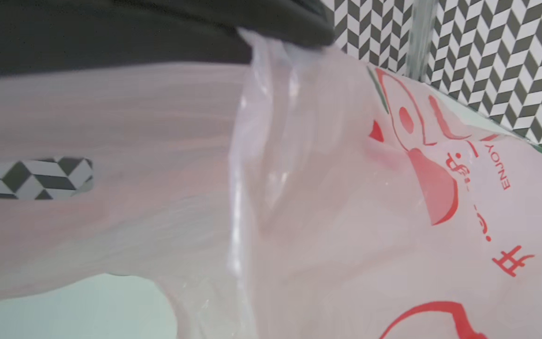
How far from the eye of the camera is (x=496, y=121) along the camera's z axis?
47.8 centimetres

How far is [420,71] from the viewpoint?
1.965 ft

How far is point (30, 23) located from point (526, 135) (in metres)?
0.583

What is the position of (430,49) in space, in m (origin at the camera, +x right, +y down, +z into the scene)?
(0.309, -0.222, 0.573)

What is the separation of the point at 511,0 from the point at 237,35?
537mm

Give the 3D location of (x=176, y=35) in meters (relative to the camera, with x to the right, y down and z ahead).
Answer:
(-0.017, -0.025, 0.076)

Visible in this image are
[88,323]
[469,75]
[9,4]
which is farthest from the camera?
[469,75]

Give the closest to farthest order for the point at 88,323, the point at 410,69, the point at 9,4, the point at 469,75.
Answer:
the point at 9,4, the point at 88,323, the point at 469,75, the point at 410,69

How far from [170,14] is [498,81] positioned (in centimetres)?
56.3

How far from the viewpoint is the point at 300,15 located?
3.25 inches

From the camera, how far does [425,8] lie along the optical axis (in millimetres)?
538

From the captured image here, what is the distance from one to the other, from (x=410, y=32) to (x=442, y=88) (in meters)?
0.117

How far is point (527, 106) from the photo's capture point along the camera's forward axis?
42.3cm

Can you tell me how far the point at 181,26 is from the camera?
76mm

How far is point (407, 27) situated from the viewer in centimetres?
57.8

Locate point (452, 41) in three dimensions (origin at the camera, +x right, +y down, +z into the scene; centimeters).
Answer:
(32.5, -22.0, 52.4)

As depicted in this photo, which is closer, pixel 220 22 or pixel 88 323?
pixel 220 22

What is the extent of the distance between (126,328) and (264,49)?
11.72 inches

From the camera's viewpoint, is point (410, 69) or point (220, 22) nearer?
point (220, 22)

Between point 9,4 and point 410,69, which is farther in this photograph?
point 410,69

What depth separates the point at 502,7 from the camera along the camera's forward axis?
429mm

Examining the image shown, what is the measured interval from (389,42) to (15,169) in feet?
1.866

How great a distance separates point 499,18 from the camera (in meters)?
0.436
